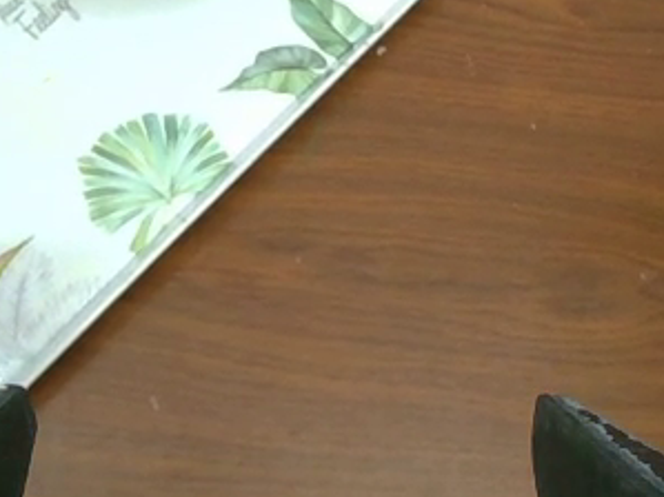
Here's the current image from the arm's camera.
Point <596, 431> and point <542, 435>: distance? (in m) ~0.024m.
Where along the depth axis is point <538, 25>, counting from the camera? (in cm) ~48.0cm.
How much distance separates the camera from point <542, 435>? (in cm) ~14.2cm.
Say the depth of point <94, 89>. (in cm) ~40.9cm.
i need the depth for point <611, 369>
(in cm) ~40.5cm.
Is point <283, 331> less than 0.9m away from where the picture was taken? Yes.
